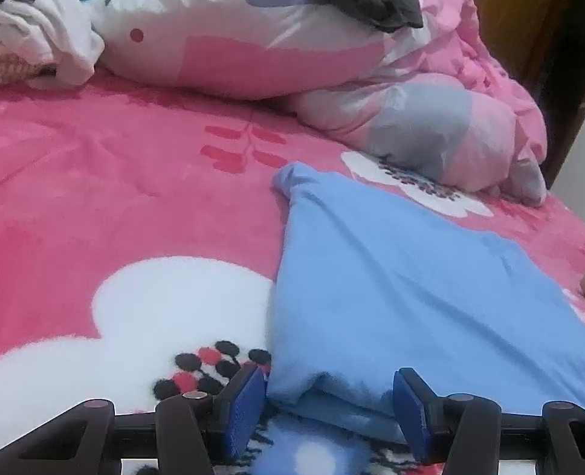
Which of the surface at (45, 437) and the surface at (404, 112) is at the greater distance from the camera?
surface at (404, 112)
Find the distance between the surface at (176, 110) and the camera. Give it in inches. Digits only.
21.3
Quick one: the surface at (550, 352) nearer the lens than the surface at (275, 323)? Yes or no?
no
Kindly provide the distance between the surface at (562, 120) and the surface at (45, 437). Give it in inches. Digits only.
102.6
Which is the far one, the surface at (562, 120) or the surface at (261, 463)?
surface at (562, 120)
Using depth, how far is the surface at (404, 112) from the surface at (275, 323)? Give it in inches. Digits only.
19.2
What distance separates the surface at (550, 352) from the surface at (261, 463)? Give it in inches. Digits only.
7.2
